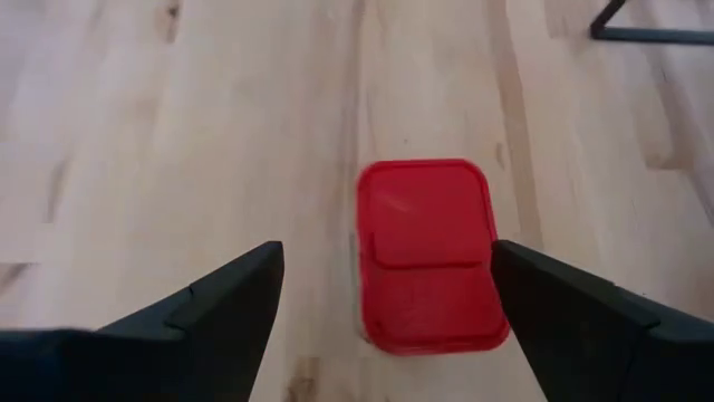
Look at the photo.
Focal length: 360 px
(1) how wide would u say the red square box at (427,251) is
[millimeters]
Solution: It's about 42 millimeters across.
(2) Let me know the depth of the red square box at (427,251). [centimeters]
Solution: 11.6 centimeters or so.
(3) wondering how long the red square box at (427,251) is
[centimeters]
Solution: I'd guess 6.5 centimeters.
